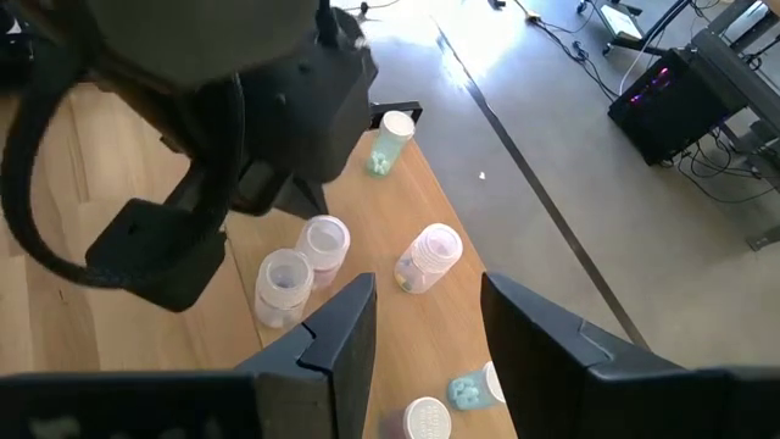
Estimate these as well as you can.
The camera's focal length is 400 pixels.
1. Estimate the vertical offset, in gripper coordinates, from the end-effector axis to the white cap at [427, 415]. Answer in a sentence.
The gripper's vertical error to the white cap at [427, 415], expressed in its own frame, is 5 in down.
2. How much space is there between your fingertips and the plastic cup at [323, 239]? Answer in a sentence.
Distance is 7 in.
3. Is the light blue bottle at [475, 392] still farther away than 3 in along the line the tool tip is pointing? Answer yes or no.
Yes.
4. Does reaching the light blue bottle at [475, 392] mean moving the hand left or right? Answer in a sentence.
It's right for the light blue bottle at [475, 392].
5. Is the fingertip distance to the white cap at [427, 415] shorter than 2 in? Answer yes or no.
No.
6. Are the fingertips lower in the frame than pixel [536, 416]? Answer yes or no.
No.
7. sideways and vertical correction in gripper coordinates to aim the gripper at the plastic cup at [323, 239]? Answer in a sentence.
It's 2 in to the left and 2 in down in the gripper's frame.
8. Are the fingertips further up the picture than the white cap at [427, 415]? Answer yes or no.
Yes.
